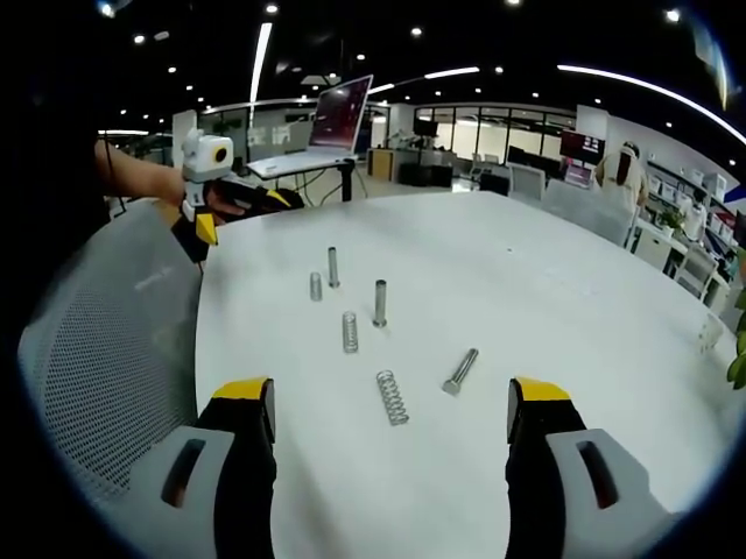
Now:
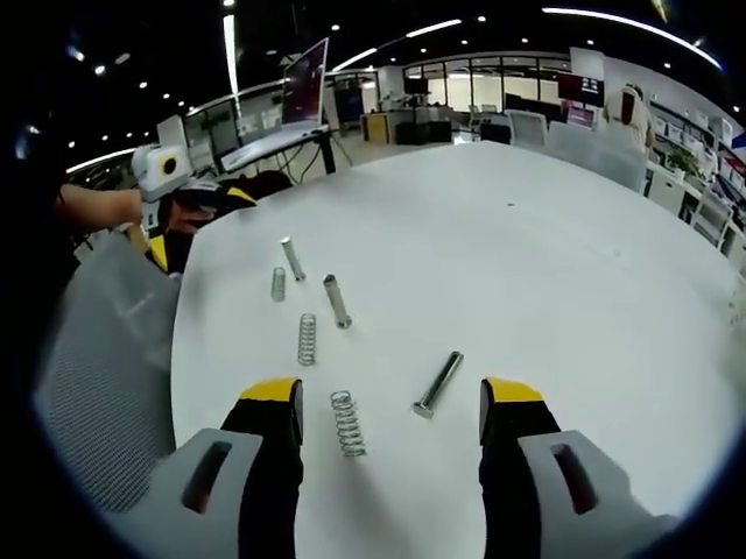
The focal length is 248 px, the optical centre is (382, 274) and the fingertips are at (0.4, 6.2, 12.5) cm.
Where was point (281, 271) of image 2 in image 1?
[317, 276]
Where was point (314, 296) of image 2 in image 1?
[349, 300]
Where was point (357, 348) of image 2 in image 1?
[392, 342]
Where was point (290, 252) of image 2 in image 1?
[333, 258]
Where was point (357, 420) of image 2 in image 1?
[398, 395]
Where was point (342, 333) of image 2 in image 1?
[378, 330]
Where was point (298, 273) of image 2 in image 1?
[335, 279]
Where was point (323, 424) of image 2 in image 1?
[366, 399]
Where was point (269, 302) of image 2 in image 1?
[306, 301]
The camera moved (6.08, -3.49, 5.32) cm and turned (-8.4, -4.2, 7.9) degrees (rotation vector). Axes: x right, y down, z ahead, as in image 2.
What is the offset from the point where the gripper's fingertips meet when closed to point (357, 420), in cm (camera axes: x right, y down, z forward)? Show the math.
Match in image 1: (398, 395)
Lens distortion: too large to triangulate
Depth by eye ≈ 16.0 cm
Right of the camera ≈ -1.8 cm
Down from the camera ≈ 10.8 cm
Offset = (right, down, depth) − fingertips = (-1.8, 10.8, 16.0) − (0.4, 6.2, 12.5) = (-2.2, 4.6, 3.5) cm
Would the fingertips close on that exact spot? no
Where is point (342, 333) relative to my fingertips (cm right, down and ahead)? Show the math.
Match in image 1: (378, 330)
Lens distortion: small
With the camera's turn undone = (378, 330) rotated by (8.4, 4.2, -7.9) degrees = (401, 292)
Disparity in x = 401 − 342 = 59 px
Pixels from centre = 401 − 382 = 19 px
Depth = (focal length × move right − pixels from centre × move ahead) ÷ disparity = (248 × 6.08 − 19 × 5.32) ÷ 59 = (1507.84 − 101.08) ÷ 59 = 1406.76 ÷ 59 = 23.8 cm
Right of the camera ≈ -4.0 cm
Down from the camera ≈ 5.8 cm
Offset = (right, down, depth) − fingertips = (-4.0, 5.8, 23.8) − (0.4, 6.2, 12.5) = (-4.4, -0.4, 11.3) cm
Would the fingertips close on that exact spot? no
